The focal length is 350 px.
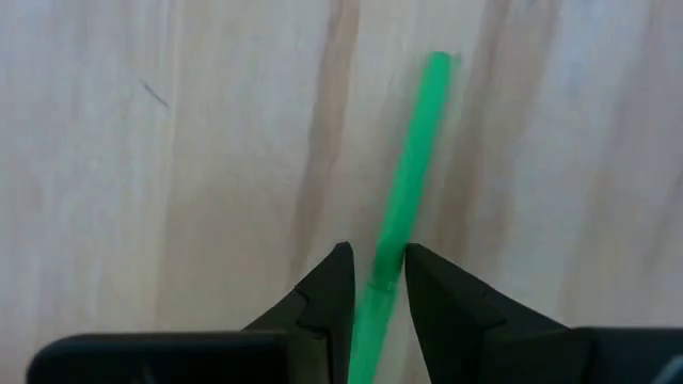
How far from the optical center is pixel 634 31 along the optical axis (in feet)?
0.329

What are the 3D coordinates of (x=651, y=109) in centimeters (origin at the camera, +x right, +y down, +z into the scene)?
(9.3, -2.6, 10.3)

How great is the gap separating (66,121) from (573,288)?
18.2 cm

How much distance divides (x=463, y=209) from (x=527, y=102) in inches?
1.50

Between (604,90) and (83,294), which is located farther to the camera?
(83,294)

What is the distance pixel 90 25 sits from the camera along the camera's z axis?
0.113 metres

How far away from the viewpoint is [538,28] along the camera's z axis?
0.102 metres

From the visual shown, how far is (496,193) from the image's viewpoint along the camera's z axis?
0.111m

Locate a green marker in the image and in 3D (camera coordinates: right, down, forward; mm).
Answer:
(406,192), at (20, -1, 111)

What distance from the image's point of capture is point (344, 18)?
106 millimetres

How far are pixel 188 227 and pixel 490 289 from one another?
3.89 inches

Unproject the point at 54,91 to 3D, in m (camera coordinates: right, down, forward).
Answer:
(-0.100, -0.036, 0.118)

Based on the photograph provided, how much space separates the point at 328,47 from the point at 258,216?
60mm

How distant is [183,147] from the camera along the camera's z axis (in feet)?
0.383

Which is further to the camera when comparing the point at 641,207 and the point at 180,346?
the point at 641,207

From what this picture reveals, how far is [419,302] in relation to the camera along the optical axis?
9.0 cm

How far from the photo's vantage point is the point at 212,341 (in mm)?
35
